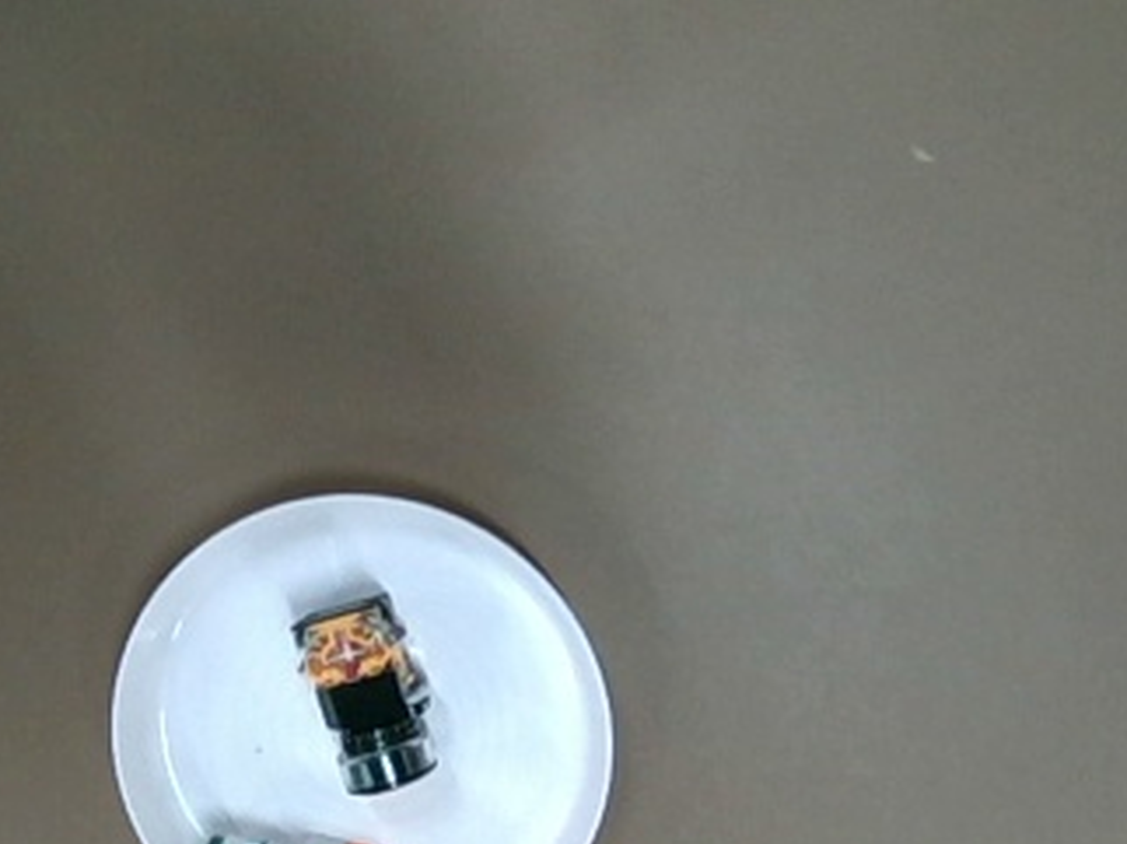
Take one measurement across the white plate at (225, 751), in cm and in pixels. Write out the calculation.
Physical size ≈ 18.4 cm
Edge pixels: (113, 735), (610, 735)
Size in pixels = 610 - 113 = 497 px
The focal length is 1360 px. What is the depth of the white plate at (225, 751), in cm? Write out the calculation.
Depth = focal length * physical size / size in pixels = 1360 * 18.4 / 497 = 50.4 cm
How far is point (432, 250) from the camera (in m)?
0.476
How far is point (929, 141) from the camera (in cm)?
46.2
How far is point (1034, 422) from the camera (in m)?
0.480
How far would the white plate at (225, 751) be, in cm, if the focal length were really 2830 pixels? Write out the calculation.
Depth = focal length * physical size / size in pixels = 2830 * 18.4 / 497 = 104.8 cm
